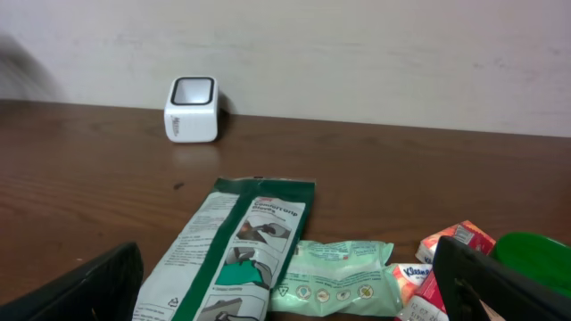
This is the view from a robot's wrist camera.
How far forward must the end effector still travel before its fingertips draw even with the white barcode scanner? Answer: 0.408 m
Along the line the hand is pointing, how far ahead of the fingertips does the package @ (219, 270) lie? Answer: 0.119 m
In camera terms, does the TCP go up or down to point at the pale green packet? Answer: down
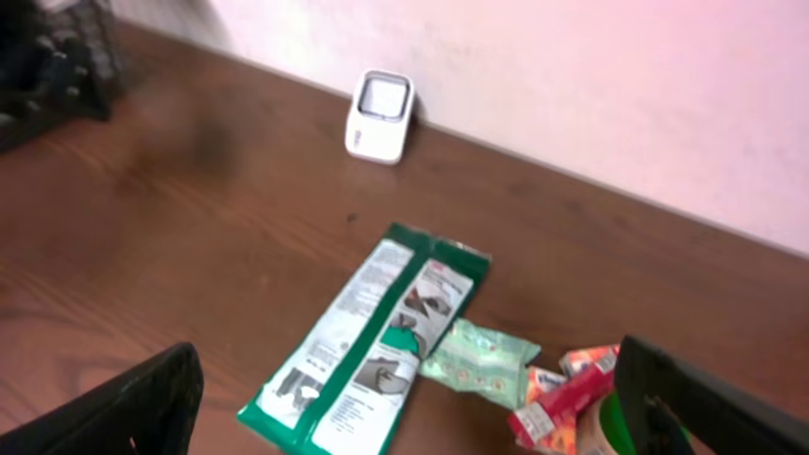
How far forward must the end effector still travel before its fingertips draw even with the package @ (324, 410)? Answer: 0.198 m
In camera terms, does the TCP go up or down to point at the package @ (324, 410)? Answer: down
